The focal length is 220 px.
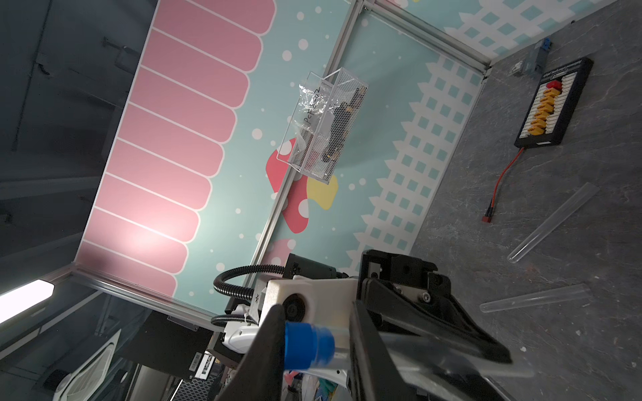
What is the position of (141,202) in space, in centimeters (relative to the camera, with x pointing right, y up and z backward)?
(-52.9, -2.4, -68.0)

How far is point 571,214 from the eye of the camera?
0.322m

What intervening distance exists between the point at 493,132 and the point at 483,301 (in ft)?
1.136

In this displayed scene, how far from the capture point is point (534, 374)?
11.43 inches

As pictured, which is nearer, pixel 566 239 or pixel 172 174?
pixel 566 239

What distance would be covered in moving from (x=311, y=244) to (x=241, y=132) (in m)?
0.392

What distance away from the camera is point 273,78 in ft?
2.167

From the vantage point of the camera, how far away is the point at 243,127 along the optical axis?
2.204 ft

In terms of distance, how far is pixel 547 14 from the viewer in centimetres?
48.5

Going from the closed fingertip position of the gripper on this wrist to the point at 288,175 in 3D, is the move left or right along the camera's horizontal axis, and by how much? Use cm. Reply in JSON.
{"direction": "left", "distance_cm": 8.5}

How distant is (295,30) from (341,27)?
0.134m

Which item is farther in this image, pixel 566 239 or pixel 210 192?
pixel 210 192

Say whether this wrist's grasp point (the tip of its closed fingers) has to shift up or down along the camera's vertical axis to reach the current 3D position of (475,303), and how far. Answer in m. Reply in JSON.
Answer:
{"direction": "down", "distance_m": 0.135}

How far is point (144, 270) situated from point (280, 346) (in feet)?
2.733

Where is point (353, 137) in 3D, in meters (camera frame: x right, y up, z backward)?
(0.119, 0.167, -0.703)

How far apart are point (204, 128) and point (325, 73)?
387 millimetres

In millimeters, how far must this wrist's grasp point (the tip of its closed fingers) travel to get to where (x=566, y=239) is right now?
418

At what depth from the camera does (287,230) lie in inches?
28.38

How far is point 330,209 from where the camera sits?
2.374 ft

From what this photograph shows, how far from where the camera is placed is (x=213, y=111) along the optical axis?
2.171ft

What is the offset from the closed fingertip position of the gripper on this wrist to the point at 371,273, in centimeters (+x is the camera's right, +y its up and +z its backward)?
(4.7, -1.2, -9.6)

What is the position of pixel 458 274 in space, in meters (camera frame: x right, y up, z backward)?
(0.296, -0.155, -0.466)

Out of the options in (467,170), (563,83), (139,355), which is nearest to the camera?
(563,83)

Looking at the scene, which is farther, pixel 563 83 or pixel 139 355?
pixel 139 355

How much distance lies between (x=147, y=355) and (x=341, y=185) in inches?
32.49

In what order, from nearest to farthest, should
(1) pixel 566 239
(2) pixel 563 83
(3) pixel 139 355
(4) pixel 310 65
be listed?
1. (1) pixel 566 239
2. (2) pixel 563 83
3. (4) pixel 310 65
4. (3) pixel 139 355

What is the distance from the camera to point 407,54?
68.5 cm
